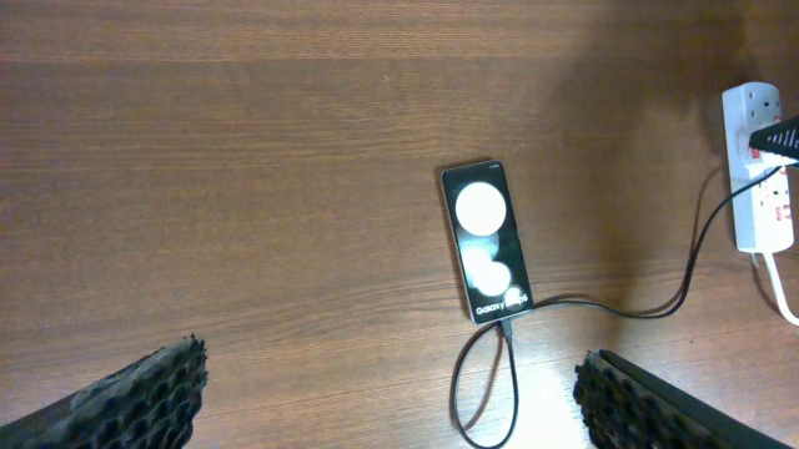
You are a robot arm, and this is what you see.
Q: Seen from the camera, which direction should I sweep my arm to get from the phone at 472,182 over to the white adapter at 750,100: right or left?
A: right
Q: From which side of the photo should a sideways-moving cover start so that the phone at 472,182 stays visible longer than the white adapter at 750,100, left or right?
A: right
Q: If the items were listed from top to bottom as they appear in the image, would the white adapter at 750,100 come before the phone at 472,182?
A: yes
